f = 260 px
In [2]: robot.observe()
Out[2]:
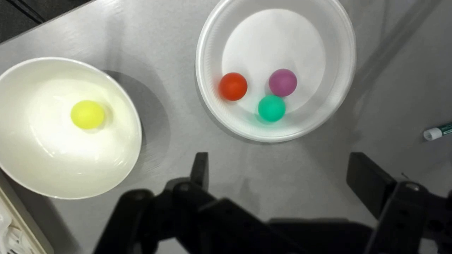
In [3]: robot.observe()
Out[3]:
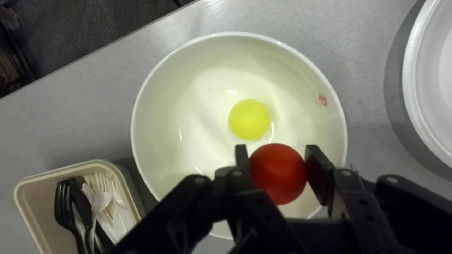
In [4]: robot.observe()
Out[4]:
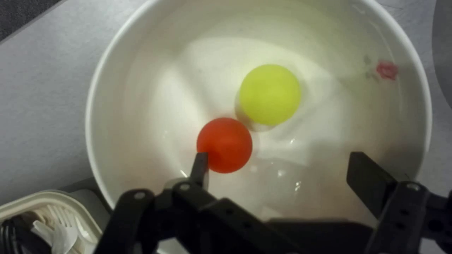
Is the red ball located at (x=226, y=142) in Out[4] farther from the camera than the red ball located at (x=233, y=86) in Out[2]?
no
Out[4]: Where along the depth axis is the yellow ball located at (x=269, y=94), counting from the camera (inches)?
about 6.6 inches
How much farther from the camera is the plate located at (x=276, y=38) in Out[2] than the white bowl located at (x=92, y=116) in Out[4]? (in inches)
8.7 inches
